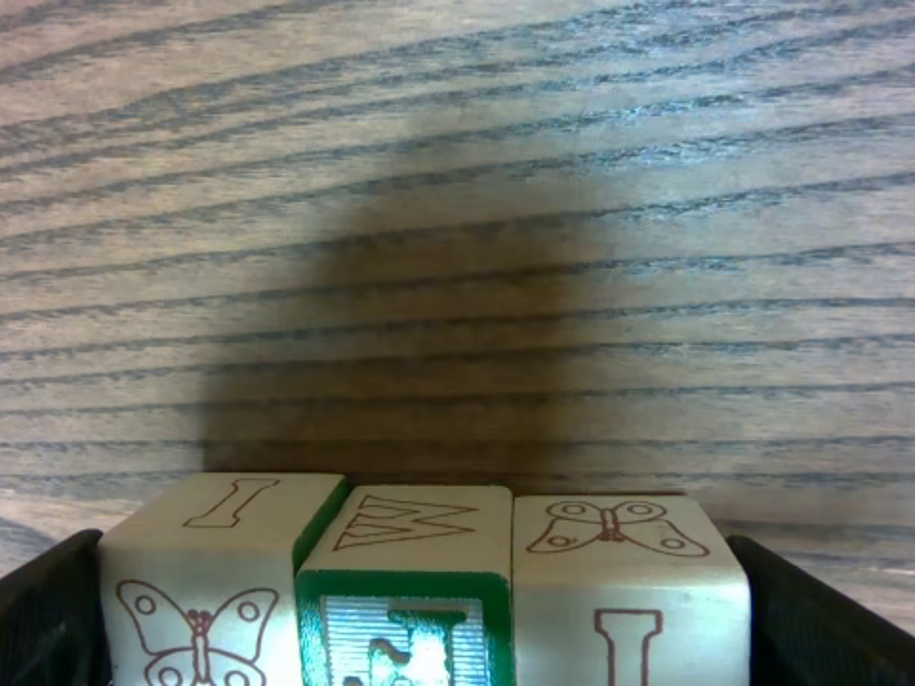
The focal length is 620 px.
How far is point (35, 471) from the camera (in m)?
0.126
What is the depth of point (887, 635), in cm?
6.6
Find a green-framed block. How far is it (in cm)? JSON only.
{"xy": [403, 584], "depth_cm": 7.4}
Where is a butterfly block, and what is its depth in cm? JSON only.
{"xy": [631, 582], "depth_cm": 7.2}
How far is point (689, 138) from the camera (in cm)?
9.8
